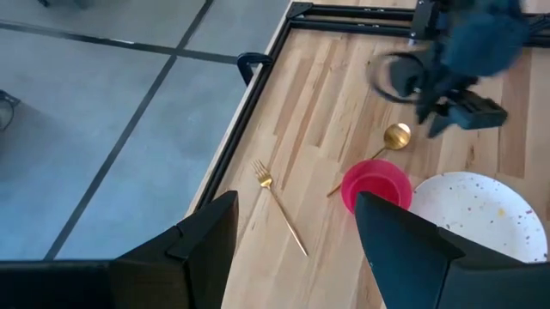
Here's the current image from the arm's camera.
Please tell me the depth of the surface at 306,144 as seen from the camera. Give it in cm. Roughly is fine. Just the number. 61
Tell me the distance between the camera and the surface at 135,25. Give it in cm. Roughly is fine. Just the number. 261
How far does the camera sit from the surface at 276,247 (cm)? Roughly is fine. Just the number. 53
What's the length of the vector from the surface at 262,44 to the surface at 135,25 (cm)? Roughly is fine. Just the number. 138
